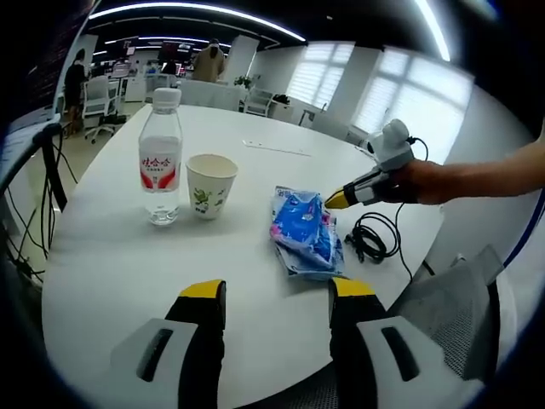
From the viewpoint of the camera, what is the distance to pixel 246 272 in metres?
0.212

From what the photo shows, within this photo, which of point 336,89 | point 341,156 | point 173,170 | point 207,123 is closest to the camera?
point 173,170

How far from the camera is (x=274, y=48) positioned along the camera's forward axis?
4.401m

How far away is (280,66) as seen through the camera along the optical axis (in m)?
4.308

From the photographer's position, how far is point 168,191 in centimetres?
18.9

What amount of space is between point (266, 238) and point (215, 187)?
110 mm

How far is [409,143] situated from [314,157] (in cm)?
50.8

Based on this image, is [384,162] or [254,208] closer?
[384,162]

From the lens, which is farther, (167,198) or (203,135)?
(203,135)

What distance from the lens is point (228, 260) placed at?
0.217 meters

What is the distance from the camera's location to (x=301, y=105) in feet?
12.163

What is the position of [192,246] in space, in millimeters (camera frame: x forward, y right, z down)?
(211, -110, 56)

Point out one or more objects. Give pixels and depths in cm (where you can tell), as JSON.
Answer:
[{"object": "black cable", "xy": [371, 238]}, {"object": "paper cup", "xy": [209, 187], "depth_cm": 21.8}]

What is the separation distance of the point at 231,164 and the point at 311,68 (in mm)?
4619

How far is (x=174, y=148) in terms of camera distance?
0.546 ft

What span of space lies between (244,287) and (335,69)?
13.738ft

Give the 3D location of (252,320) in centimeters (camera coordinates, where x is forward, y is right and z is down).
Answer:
(16.3, -2.7, 12.6)

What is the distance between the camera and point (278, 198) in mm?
346
